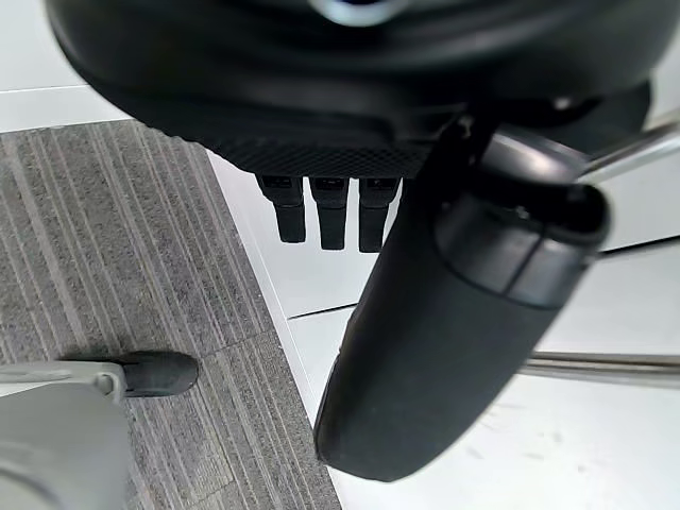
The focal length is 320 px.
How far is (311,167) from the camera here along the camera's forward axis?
0.262 ft

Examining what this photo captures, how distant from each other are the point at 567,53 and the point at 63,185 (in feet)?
2.380

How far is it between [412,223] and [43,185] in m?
0.717

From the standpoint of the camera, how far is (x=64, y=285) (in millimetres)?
509

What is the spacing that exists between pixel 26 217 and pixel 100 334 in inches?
8.74

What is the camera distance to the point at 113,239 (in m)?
0.548

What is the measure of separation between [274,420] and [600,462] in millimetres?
570

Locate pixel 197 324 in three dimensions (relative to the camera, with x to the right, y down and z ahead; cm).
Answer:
(-28.8, 10.1, 57.6)

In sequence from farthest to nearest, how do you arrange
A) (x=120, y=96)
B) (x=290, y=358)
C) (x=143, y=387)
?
(x=290, y=358) > (x=143, y=387) > (x=120, y=96)

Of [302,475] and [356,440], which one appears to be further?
[302,475]

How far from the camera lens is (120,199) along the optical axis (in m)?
0.564

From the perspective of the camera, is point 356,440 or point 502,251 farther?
point 356,440

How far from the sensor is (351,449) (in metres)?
0.076

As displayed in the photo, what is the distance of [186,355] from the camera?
0.554m

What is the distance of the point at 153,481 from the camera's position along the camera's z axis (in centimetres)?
50.0

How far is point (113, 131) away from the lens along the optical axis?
575 mm

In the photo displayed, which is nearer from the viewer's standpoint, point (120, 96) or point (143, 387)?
point (120, 96)

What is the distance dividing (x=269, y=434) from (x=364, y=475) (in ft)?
1.968

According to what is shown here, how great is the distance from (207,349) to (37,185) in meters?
0.387

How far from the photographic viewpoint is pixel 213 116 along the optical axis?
4.8 cm

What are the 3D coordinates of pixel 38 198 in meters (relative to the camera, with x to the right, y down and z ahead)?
(-0.521, -0.116, 0.514)

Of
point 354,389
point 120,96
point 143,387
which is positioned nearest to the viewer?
point 120,96

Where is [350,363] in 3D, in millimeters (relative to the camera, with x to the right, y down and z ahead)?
(-1, 20, 68)
